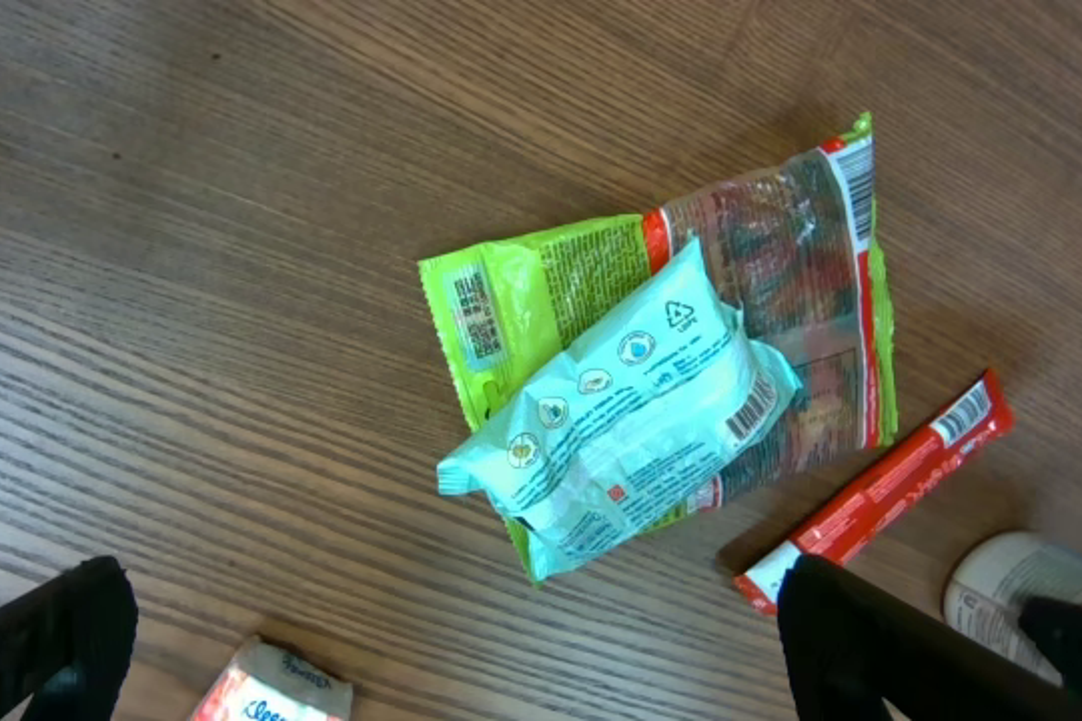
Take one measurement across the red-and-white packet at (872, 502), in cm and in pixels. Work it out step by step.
Real size ≈ 15.1 cm
Edges: (751, 601), (1003, 396)
Size in pixels = √((1003 − 751)² + (601 − 396)²) = 325 px
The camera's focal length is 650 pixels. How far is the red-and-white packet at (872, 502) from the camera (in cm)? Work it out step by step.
Depth = focal length × real size ÷ size in pixels = 650 × 15.1 ÷ 325 = 30.2 cm
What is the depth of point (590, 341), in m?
0.224
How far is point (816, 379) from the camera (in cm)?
25.2
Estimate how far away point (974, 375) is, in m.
0.297
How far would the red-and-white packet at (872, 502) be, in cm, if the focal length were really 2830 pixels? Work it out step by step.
Depth = focal length × real size ÷ size in pixels = 2830 × 15.1 ÷ 325 = 131.5 cm
